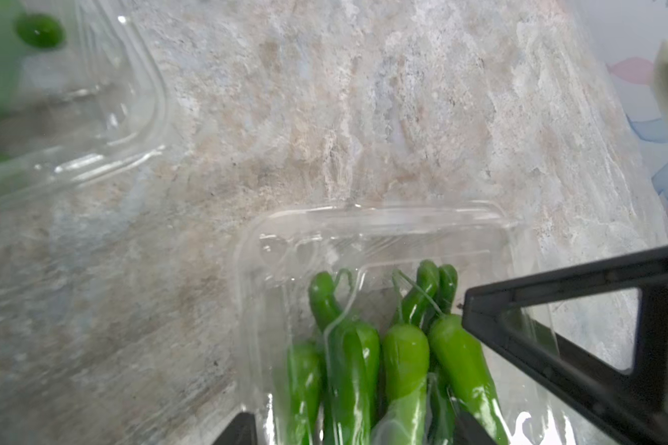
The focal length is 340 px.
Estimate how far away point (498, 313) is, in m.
0.12
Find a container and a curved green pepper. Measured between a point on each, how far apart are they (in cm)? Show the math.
Container: at (23, 94), depth ≈ 12.0 cm
Curved green pepper: at (405, 342), depth ≈ 14.2 cm
Offset in the image plane ≈ 16.5 cm
Depth offset = 14.2 − 12.0 = 2.2 cm
Total distance = √(offset in the image plane² + depth offset²) = √(16.5² + 2.2²) = 16.6 cm
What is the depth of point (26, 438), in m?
0.11
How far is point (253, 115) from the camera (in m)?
0.16
